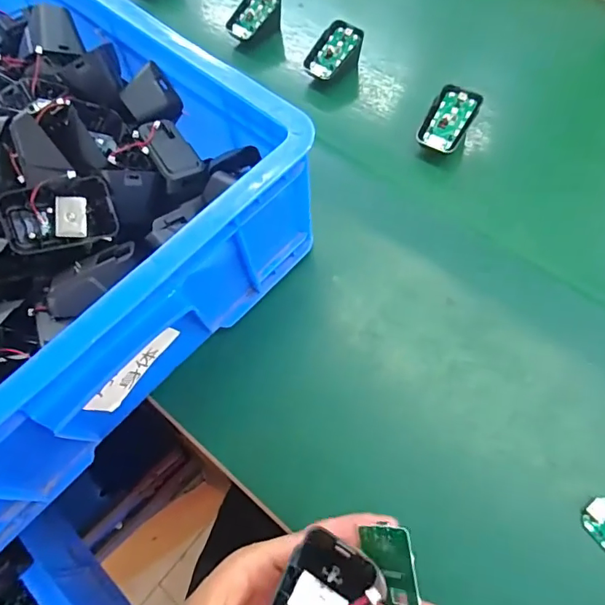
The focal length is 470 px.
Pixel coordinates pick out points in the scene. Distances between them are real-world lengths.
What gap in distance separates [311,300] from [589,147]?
2.012 feet

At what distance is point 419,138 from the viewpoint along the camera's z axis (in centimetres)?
47.8

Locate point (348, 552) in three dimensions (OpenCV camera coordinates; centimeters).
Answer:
(2.5, 13.5, 25.5)

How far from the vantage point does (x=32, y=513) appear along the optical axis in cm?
35.3

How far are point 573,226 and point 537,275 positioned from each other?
49.8 centimetres

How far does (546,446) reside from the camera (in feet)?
1.170

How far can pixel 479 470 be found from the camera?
1.199ft

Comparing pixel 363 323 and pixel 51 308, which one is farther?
pixel 363 323

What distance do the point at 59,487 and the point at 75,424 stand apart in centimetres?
6.2

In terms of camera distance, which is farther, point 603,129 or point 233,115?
point 603,129

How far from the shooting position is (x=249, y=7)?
57.6 centimetres

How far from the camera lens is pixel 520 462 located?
1.170ft

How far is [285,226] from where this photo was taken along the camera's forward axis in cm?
39.5

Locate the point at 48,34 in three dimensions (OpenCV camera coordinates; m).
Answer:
(-0.215, -0.227, 0.401)

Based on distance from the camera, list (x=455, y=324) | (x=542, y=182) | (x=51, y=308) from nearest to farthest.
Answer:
1. (x=51, y=308)
2. (x=455, y=324)
3. (x=542, y=182)

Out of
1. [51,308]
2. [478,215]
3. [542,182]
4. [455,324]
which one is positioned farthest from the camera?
[478,215]

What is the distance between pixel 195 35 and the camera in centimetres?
73.5

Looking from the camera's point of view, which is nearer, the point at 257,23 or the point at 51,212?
the point at 51,212

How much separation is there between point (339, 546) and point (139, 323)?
174 mm

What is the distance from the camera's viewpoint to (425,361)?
1.295 feet

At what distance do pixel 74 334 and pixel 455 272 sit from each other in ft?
1.027

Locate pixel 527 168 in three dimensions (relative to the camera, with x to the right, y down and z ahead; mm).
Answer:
(407, -243, 856)

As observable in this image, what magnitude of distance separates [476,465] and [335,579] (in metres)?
0.169
